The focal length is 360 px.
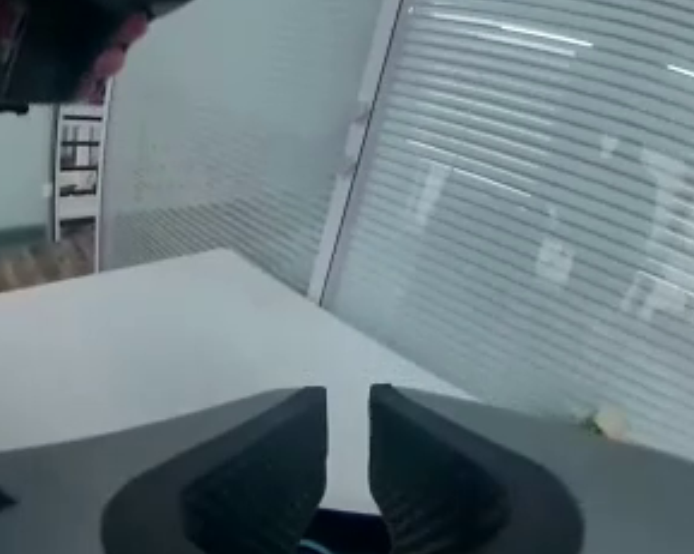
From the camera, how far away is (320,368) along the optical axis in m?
0.55

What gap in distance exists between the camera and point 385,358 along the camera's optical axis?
0.61 m

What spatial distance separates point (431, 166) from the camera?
560mm

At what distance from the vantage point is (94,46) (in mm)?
125

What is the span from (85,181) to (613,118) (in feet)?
8.85

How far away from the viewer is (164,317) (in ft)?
1.76

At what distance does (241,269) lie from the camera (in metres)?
0.75

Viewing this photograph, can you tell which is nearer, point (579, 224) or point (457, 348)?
point (579, 224)

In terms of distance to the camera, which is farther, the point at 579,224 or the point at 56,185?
the point at 56,185

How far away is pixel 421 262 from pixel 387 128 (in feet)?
0.78

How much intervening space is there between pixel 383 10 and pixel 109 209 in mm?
1241

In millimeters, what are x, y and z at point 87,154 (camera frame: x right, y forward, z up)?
(-1749, 2030, 763)

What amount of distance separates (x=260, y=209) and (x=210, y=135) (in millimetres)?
249

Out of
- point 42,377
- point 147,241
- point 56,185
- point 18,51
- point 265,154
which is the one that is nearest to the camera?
point 18,51

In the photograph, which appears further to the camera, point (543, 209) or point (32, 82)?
point (543, 209)

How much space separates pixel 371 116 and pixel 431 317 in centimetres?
36.6

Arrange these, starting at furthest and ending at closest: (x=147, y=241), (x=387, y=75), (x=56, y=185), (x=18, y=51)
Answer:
(x=56, y=185) → (x=147, y=241) → (x=387, y=75) → (x=18, y=51)

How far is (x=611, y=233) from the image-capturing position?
44.1 centimetres

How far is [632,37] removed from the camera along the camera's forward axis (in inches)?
13.68

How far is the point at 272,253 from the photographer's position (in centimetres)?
78.6

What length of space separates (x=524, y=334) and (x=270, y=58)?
0.71m

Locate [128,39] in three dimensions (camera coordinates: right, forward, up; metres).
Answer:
(-0.107, 0.135, 0.111)

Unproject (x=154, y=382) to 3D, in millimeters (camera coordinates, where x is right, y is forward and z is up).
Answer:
(-236, 423, -137)
